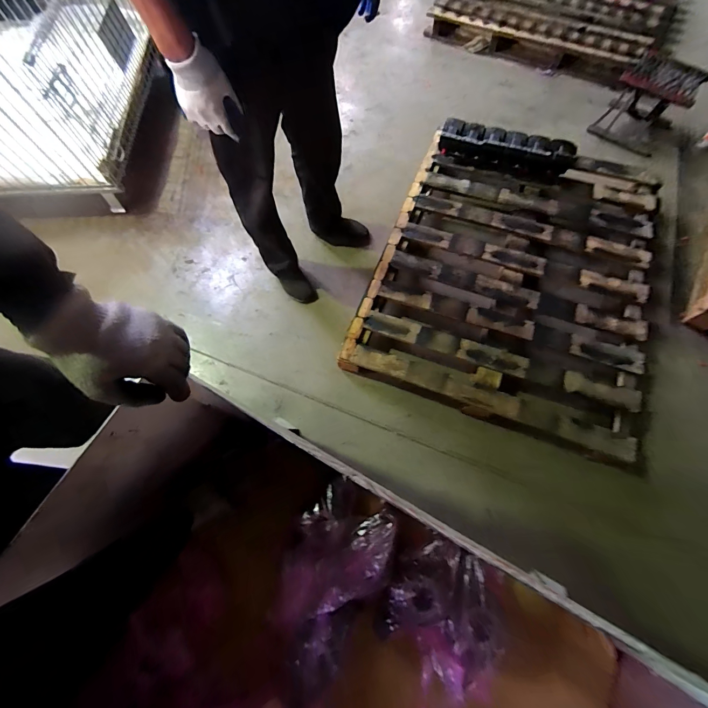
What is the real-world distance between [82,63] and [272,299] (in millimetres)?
1116

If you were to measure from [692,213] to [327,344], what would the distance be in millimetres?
1546

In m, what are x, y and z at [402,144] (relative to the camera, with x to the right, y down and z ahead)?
(0.230, -0.998, 1.529)

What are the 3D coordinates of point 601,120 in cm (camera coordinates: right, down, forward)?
(112.7, -106.3, 146.3)

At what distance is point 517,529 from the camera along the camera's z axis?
2.896ft

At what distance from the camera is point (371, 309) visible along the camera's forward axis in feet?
3.64

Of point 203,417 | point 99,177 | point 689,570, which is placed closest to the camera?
point 203,417

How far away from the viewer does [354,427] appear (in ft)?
3.44

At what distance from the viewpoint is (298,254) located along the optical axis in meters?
1.33

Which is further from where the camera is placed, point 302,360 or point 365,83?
point 365,83

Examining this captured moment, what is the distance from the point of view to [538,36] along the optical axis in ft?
5.34

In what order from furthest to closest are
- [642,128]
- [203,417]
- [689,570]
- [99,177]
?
1. [642,128]
2. [99,177]
3. [689,570]
4. [203,417]

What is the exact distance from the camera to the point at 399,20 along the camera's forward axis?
1.86 m

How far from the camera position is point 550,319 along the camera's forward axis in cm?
106.3

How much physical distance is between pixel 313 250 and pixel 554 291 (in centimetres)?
93.6

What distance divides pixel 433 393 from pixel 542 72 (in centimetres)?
180.8

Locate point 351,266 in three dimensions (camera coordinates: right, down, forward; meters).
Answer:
(-0.012, -0.356, 1.302)

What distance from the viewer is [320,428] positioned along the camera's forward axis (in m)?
1.04

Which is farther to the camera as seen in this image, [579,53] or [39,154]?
[579,53]

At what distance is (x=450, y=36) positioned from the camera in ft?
5.70

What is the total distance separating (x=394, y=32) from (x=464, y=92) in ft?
2.19

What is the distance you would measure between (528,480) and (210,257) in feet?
4.65
